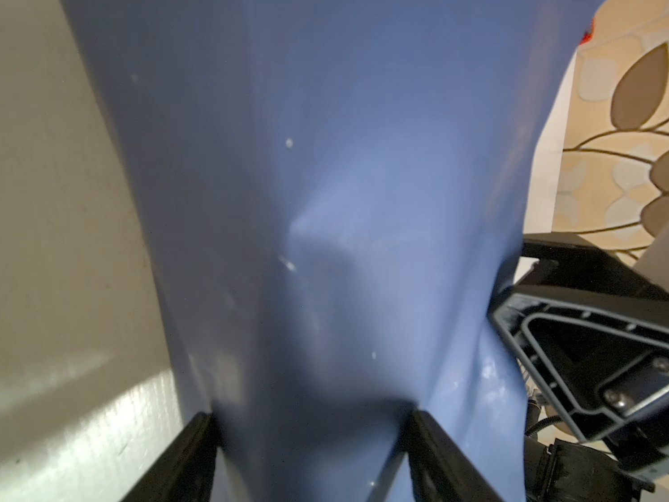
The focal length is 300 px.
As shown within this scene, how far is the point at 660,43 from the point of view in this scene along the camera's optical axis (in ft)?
1.610

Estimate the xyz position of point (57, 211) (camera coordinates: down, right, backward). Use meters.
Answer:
(-0.010, -0.079, -0.080)

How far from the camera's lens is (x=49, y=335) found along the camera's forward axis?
82 millimetres

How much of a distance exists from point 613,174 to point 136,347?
2.375 ft

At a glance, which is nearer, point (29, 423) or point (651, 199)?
point (29, 423)

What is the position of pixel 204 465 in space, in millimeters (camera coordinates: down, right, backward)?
(55, -36, -78)

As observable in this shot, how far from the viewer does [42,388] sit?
0.082 meters

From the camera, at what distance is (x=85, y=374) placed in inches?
3.52

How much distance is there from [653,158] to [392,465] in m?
0.677

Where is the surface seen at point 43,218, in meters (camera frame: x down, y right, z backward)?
(-0.009, -0.081, -0.078)

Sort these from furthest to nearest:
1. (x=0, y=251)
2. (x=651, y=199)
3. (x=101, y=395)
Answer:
(x=651, y=199), (x=101, y=395), (x=0, y=251)

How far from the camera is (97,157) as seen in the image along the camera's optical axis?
0.276 ft

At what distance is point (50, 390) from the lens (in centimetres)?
8.3

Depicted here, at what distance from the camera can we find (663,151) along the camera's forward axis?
0.510 meters

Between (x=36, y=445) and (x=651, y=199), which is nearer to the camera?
(x=36, y=445)

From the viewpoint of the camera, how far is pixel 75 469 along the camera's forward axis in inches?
3.55

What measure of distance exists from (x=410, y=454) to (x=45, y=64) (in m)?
0.142

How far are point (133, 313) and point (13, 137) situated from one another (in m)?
0.056

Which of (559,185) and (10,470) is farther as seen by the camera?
(559,185)

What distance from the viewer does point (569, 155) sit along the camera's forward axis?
22.84 inches

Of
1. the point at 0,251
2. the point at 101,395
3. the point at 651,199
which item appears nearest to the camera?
the point at 0,251

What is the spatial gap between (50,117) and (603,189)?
0.734 m

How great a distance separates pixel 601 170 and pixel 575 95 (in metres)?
0.131
